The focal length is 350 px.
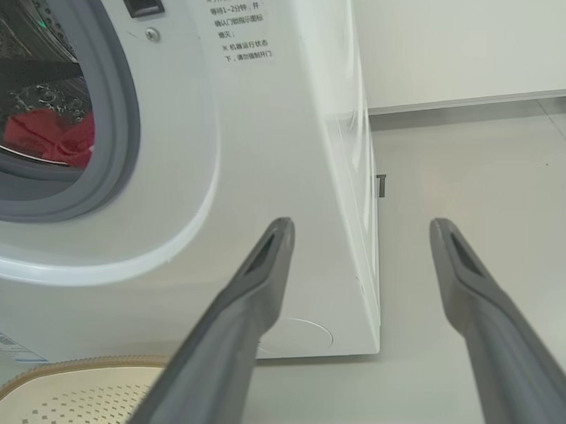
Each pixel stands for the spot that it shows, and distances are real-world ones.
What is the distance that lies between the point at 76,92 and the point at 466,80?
2.351 ft

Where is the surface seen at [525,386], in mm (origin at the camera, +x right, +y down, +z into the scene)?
(42, 31, 53)

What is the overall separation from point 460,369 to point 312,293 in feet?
0.73

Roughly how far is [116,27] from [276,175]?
13.3 centimetres

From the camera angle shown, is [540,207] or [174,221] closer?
[174,221]

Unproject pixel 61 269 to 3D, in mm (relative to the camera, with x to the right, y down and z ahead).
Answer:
(-233, 62, 407)

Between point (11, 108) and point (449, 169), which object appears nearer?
point (11, 108)

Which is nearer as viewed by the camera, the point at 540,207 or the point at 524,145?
the point at 540,207

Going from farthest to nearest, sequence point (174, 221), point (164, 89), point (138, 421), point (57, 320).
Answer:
point (57, 320) > point (174, 221) > point (164, 89) > point (138, 421)

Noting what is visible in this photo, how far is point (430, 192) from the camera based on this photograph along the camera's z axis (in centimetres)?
65.5

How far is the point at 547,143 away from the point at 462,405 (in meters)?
0.61

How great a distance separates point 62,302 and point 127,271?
0.11 metres

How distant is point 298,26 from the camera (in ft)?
0.66

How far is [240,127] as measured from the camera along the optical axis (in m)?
0.24

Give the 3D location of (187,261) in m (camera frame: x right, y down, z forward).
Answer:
(-0.089, 0.047, 0.346)

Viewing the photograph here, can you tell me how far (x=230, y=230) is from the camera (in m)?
0.31

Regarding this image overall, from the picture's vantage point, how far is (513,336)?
0.06 m

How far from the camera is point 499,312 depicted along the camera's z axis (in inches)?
2.69

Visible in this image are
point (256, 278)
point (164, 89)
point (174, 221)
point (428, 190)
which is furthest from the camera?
point (428, 190)

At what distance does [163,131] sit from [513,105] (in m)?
0.89

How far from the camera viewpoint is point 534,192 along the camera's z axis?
1.872ft

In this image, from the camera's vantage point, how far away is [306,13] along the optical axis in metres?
0.20

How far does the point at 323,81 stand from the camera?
241 millimetres
